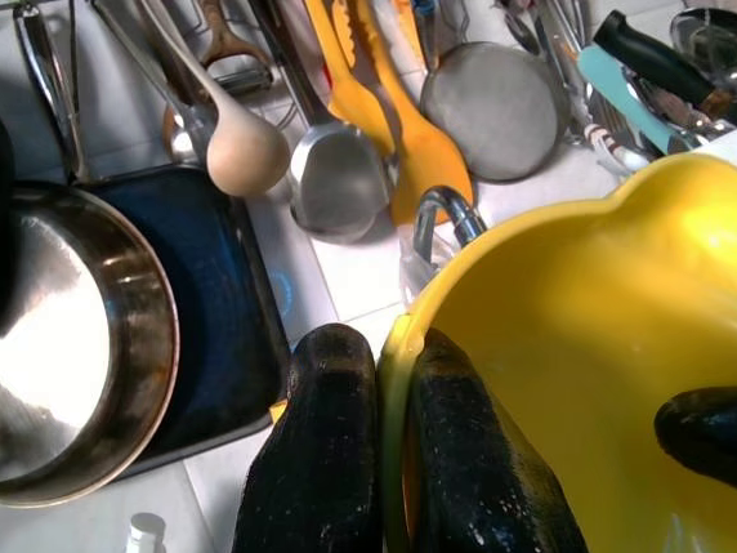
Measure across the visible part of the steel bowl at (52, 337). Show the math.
Real size ≈ 26.3 cm
Edges: (52, 186), (52, 503)
Size in pixels = 503 − 186 = 317 px
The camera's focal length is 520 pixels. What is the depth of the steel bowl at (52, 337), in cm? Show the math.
Depth = focal length × real size / size in pixels = 520 × 26.3 / 317 = 43.1 cm
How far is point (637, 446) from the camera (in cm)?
14.4
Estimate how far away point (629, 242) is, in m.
0.139
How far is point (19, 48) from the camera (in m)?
0.479
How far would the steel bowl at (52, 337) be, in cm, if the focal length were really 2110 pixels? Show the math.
Depth = focal length × real size / size in pixels = 2110 × 26.3 / 317 = 175.1 cm
